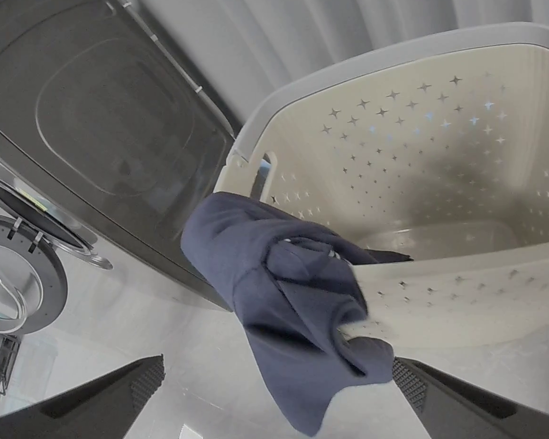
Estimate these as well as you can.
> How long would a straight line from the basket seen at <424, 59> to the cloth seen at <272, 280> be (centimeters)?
29.8 cm.
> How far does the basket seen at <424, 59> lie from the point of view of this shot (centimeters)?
23.1 cm.
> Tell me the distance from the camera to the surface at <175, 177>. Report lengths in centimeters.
46.1 cm.
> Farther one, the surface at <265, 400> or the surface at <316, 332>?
The surface at <265, 400>.
